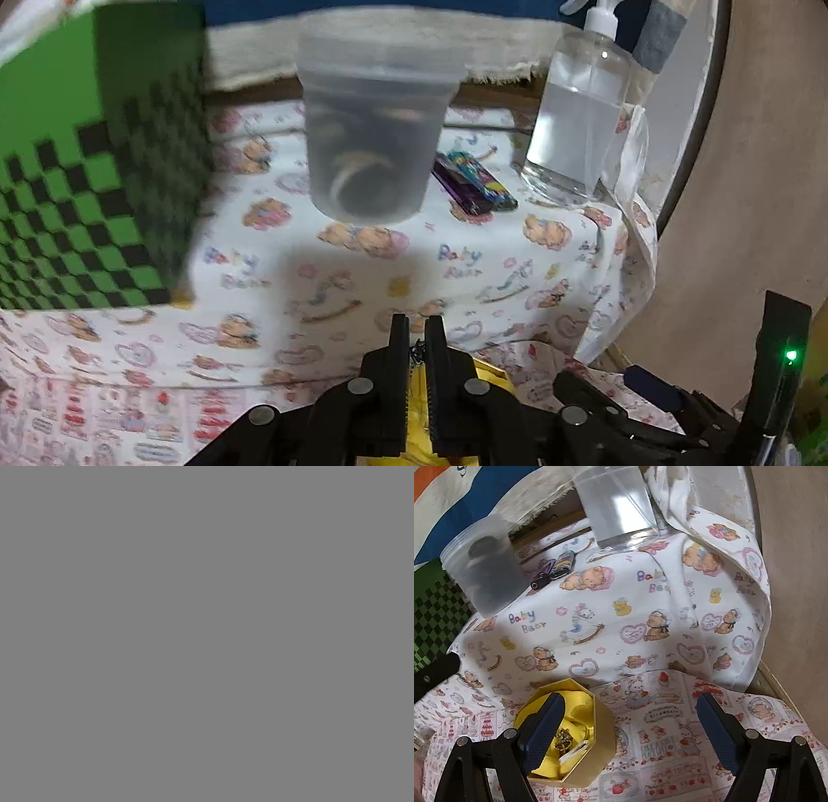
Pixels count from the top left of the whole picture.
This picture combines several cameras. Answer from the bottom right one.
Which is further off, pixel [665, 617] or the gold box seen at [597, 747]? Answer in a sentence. The farther one is pixel [665, 617].
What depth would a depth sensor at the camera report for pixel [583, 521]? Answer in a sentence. I'd estimate 23.2 cm.
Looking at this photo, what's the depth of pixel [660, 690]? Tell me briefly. 21.3 cm from the camera.
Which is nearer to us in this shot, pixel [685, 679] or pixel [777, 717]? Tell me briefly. Going with pixel [777, 717].
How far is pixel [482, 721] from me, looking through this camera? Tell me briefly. Roughly 24.6 cm.
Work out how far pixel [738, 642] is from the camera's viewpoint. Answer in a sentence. It's roughly 22.6 cm from the lens.
